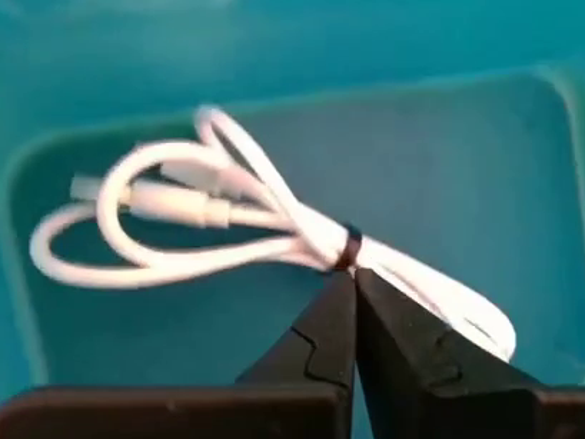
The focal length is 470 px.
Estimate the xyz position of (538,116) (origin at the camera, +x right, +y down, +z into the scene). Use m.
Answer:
(0.075, -0.031, 0.138)

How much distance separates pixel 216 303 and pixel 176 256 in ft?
0.064

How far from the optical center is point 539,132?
13.8cm

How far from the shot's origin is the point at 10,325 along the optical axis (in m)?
0.106

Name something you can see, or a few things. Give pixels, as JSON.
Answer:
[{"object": "small white USB cable", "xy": [175, 213]}]

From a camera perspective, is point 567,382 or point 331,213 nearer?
point 331,213

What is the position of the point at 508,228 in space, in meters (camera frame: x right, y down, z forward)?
(0.065, 0.003, 0.137)

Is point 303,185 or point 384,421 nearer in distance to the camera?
point 384,421

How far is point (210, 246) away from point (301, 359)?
0.185ft

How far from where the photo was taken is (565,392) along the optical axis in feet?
0.113

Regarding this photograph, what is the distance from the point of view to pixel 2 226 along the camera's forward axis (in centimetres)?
10.5

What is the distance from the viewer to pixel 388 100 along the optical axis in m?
0.126

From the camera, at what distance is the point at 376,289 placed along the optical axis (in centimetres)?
9.1

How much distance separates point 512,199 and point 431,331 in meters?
0.082

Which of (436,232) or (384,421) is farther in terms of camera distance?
(436,232)

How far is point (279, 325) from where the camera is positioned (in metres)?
0.122

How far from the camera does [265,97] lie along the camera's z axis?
117 millimetres

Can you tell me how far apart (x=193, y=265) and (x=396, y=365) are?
5.2cm
